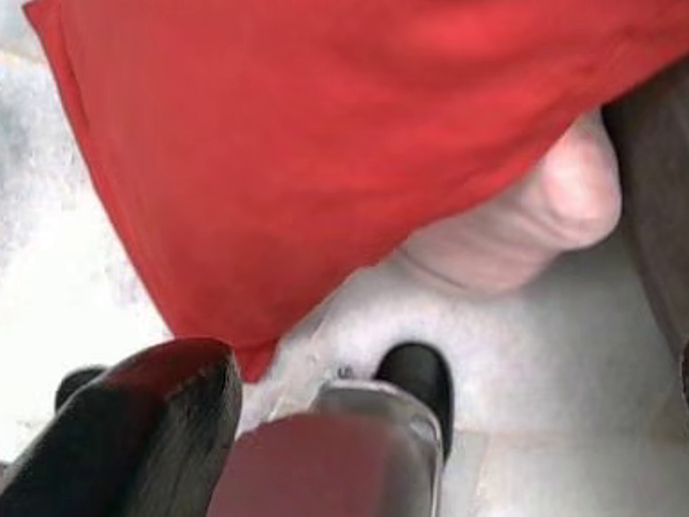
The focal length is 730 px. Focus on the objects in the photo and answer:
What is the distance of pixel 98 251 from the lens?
2.184 ft

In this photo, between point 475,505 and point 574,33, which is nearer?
point 574,33

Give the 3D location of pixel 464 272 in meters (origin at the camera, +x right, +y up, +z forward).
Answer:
(0.075, -0.009, 0.454)

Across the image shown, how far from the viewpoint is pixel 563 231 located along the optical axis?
342 millimetres

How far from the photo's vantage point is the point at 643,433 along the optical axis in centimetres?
59.0

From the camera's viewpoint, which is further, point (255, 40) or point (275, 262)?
point (275, 262)

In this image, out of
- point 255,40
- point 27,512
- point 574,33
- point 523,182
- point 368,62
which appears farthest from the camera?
point 523,182

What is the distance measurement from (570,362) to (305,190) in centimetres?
37.1

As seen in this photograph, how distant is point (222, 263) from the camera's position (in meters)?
0.416

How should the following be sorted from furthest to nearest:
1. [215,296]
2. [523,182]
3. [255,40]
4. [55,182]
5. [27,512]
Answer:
[55,182] → [215,296] → [523,182] → [255,40] → [27,512]

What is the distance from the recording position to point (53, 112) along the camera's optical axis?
26.87 inches

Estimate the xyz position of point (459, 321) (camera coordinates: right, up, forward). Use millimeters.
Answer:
(98, -54, 617)

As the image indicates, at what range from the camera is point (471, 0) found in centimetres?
21.1

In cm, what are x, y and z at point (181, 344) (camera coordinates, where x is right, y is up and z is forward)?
(-2.1, -1.1, 9.5)

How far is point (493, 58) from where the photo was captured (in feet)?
0.742

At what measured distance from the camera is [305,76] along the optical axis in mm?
273

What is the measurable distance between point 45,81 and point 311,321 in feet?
1.066

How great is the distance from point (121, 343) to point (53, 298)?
0.075 m

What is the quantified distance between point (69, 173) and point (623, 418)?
0.532m

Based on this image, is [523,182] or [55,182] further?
[55,182]

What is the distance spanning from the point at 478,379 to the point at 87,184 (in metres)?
0.386

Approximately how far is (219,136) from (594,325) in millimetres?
390

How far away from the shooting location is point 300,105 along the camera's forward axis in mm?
285
